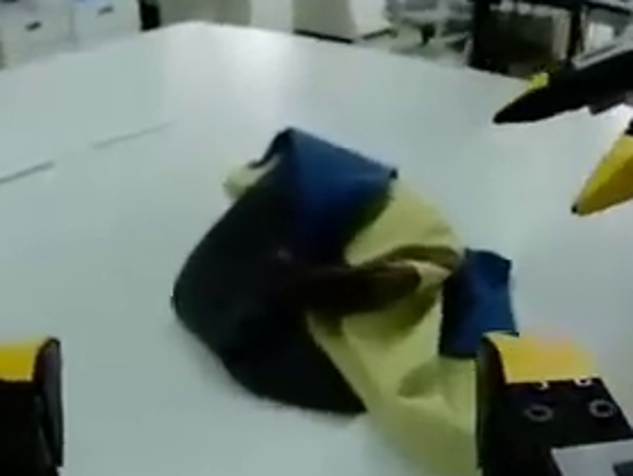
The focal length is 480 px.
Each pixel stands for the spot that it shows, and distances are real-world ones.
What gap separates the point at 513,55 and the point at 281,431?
2367 millimetres

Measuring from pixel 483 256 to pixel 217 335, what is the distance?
0.566ft

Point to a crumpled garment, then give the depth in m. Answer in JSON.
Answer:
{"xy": [342, 290], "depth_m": 0.253}

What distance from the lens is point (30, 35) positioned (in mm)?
1888

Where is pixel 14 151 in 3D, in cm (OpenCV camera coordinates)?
(-36.2, -9.1, 49.5)

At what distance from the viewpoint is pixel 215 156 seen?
19.03 inches

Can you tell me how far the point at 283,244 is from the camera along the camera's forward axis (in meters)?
0.27

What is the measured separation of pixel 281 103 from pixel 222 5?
9.082ft

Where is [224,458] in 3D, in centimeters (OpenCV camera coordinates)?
(-3.9, 10.4, 20.6)

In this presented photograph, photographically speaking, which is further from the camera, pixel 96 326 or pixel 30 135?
pixel 30 135

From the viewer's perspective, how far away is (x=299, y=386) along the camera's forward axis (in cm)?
24.3

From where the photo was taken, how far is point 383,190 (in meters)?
0.31

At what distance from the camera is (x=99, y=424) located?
0.21 m

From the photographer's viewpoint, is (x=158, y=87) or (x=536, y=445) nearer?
(x=536, y=445)

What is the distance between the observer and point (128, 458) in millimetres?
201

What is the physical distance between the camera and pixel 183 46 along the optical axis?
936mm

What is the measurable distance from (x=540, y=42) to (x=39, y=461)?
251.7cm
